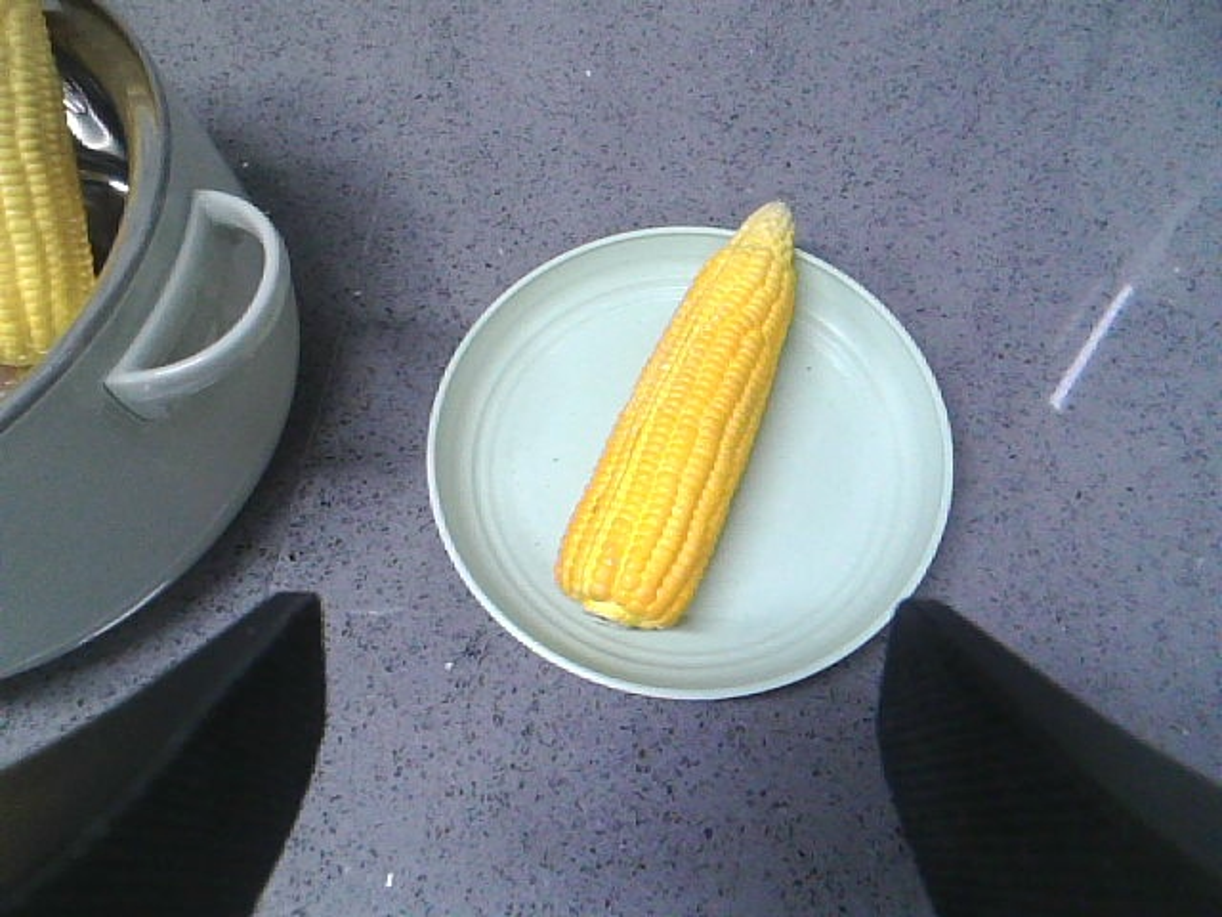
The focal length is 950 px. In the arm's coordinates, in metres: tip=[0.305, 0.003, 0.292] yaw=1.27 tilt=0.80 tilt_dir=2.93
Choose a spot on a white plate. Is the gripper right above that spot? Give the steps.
White plate: pixel (842, 505)
Spot straight below the gripper: (654, 794)
Gap right in the picture: about 0.073 m
Gap up in the picture: about 0.102 m
Picture right, in the arm's axes = (cos(yaw), sin(yaw)) = (cos(1.27), sin(1.27)) = (0.296, 0.955)
Picture up, in the arm's axes = (-sin(yaw), cos(yaw)) = (-0.955, 0.296)
Move = gap right * picture right + gap up * picture up = 0.073 * (0.296, 0.955) + 0.102 * (-0.955, 0.296) = (-0.076, 0.100) m
New position = tip + move = (0.305, 0.003) + (-0.076, 0.100) = (0.229, 0.103) m
Length of the move = sqrt((-0.076)^2 + 0.100^2) = 0.126 m
Lined up (within 0.02 m)? 0.126 >= 0.02, so no
